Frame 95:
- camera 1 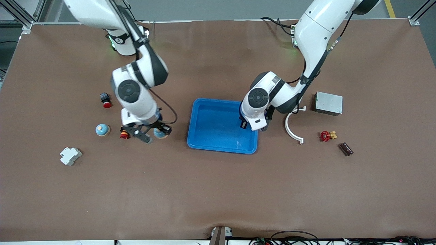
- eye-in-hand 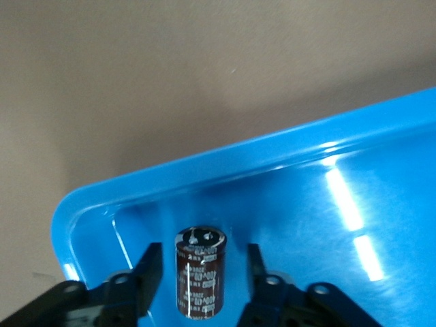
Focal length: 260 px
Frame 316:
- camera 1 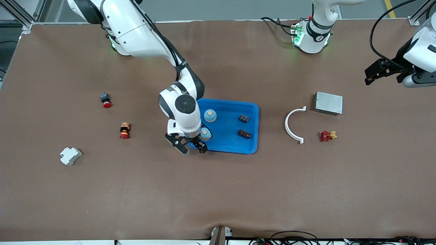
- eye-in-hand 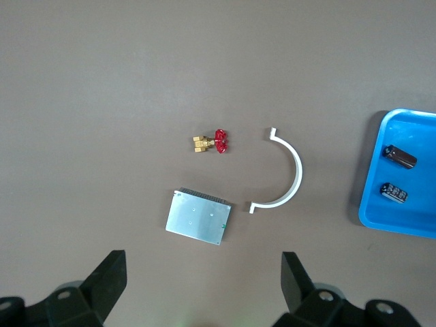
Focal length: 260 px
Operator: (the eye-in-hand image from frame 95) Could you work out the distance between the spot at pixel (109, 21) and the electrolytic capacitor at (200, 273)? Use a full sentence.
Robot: Measured in 3D, the distance from the spot at pixel (109, 21) to the electrolytic capacitor at (200, 273) is 149 millimeters.
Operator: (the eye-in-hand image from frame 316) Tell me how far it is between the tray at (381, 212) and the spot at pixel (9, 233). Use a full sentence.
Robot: The 3D distance between the tray at (381, 212) and the spot at pixel (9, 233) comes to 916 millimeters.
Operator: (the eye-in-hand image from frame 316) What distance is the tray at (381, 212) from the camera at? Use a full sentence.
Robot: Seen from the camera, the tray at (381, 212) lies at a depth of 603 millimeters.
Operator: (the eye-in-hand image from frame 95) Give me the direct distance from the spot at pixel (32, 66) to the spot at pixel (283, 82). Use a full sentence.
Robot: The straight-line distance between the spot at pixel (32, 66) and the spot at pixel (283, 82) is 155 millimeters.
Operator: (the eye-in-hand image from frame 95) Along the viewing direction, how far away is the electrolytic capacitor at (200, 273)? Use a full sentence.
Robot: The picture puts the electrolytic capacitor at (200, 273) at a depth of 134 millimeters.
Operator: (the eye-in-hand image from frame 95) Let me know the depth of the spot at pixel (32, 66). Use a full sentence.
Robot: The distance from the camera to the spot at pixel (32, 66) is 165 millimeters.
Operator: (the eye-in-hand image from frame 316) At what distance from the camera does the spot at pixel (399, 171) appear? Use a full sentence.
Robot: The distance from the camera to the spot at pixel (399, 171) comes out to 586 millimeters.
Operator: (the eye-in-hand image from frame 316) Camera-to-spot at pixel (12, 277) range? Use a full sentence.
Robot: The spot at pixel (12, 277) has a depth from the camera of 689 millimeters.
